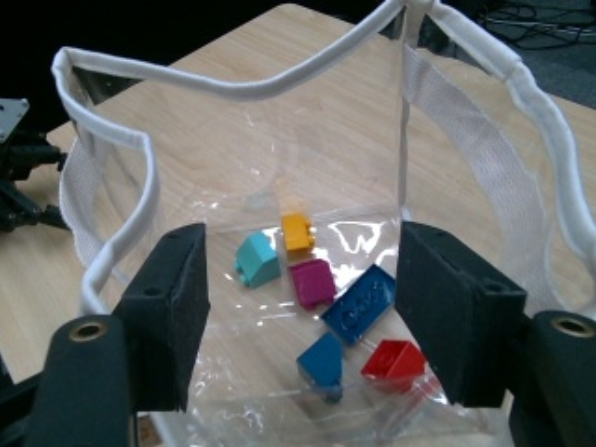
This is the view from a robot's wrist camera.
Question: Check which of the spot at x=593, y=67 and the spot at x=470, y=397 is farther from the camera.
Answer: The spot at x=593, y=67

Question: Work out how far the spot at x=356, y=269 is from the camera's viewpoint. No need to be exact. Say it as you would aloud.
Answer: Thirty-six centimetres

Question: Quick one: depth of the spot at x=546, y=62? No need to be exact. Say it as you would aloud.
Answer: One hundred sixty centimetres

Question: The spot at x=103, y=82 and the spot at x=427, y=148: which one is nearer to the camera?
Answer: The spot at x=103, y=82

